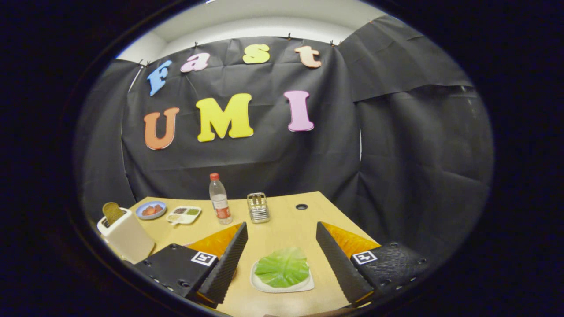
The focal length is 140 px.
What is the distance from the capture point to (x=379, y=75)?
52.7 centimetres

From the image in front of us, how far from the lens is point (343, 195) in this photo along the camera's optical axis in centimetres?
95.5

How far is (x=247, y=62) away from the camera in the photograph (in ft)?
2.391

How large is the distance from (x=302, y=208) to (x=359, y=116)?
0.771 metres

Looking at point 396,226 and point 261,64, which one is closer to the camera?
point 396,226

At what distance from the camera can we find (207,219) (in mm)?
502

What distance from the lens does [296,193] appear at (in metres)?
0.943

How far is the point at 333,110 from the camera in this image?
0.862 metres

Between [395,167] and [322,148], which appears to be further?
[322,148]

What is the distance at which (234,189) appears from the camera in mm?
840

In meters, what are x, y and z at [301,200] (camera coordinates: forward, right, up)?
(0.690, 0.079, -0.227)

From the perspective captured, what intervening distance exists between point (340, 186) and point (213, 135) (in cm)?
93.7

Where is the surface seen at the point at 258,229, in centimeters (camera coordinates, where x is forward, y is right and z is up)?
(45.6, -10.0, -28.2)

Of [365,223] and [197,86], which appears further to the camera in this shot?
[365,223]

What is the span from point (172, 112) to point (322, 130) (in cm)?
106.2

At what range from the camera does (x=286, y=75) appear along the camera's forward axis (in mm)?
798

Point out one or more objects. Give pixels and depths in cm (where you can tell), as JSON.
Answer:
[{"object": "white divided dish", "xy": [183, 215], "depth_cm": 47.9}, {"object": "white toaster", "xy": [127, 236]}, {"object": "wooden table", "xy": [282, 219], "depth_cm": 52.1}, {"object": "small metal rack", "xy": [258, 207], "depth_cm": 50.2}, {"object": "greens", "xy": [282, 266], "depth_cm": 25.9}, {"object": "blue plate", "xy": [150, 209]}]

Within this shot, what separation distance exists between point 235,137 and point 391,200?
1.035m
